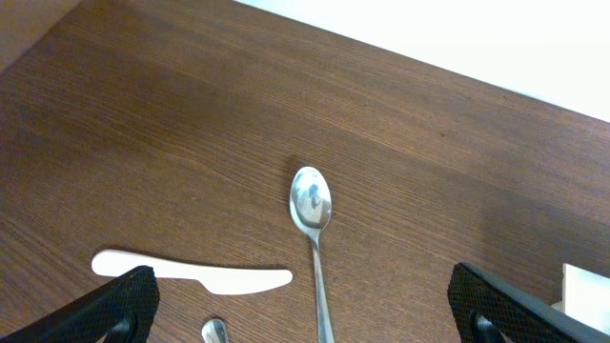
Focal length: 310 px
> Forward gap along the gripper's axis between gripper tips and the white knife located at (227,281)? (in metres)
0.134
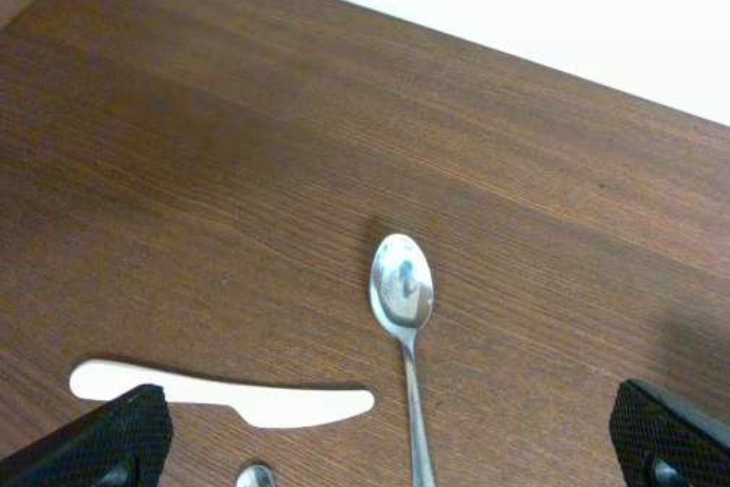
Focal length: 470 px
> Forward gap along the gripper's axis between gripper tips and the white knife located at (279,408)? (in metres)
0.134
